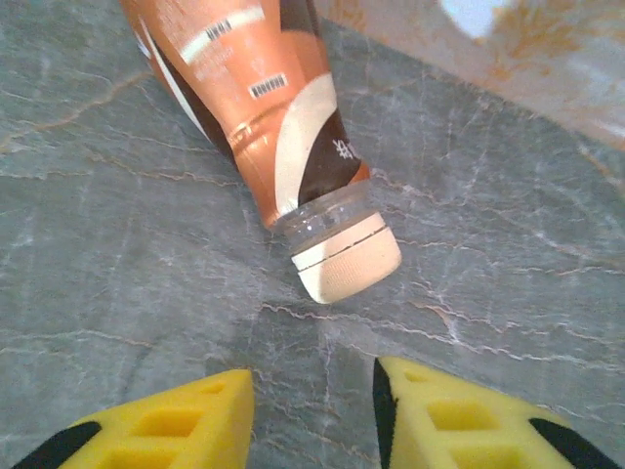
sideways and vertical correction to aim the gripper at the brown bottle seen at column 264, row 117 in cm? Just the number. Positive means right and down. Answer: -1.3, -5.6
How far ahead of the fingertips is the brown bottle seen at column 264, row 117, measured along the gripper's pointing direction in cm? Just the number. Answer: 3.7
